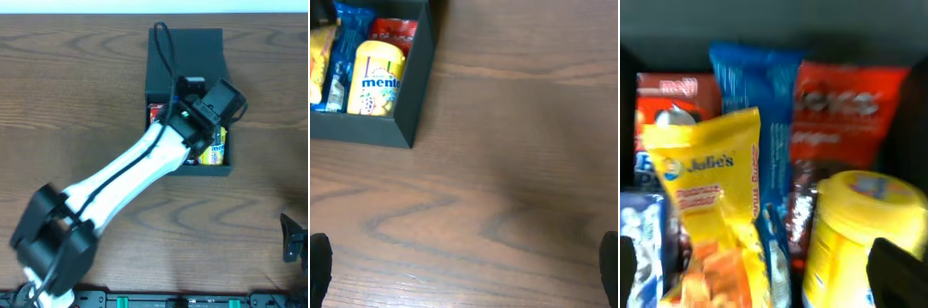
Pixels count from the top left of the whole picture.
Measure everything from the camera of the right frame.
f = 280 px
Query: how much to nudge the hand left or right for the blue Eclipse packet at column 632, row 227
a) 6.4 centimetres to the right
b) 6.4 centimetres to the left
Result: b)
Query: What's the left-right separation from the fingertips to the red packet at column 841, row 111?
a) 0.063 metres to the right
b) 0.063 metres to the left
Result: a)
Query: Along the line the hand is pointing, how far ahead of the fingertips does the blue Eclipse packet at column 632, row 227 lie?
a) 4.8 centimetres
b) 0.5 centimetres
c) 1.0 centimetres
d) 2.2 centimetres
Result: a)
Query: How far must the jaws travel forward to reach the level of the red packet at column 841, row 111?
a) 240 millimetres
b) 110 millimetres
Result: b)
